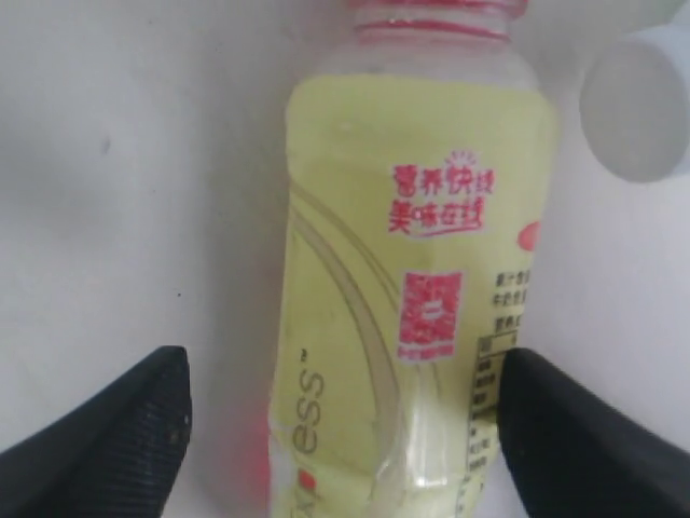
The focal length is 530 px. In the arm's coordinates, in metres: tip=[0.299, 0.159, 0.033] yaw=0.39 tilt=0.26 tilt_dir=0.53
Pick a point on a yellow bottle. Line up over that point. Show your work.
Yellow bottle: at (423, 130)
Spot straight below the gripper: (341, 379)
Error right in the picture ≈ 0.013 m
Error up in the picture ≈ 0.056 m
Picture right, in the arm's axes = (cos(yaw), sin(yaw)) = (cos(0.39), sin(0.39)) = (0.925, 0.380)
Picture up, in the arm's axes = (-sin(yaw), cos(yaw)) = (-0.380, 0.925)
Move = error right × picture right + error up × picture up = 0.013 × (0.925, 0.380) + 0.056 × (-0.380, 0.925) = (-0.009, 0.057) m
Target = tip + move = (0.299, 0.159) + (-0.009, 0.057) = (0.290, 0.216) m
Distance to move = √((-0.009)² + 0.057²) = 0.058 m
Lined up already (within 0.02 m)? 0.058 ≥ 0.02, so no
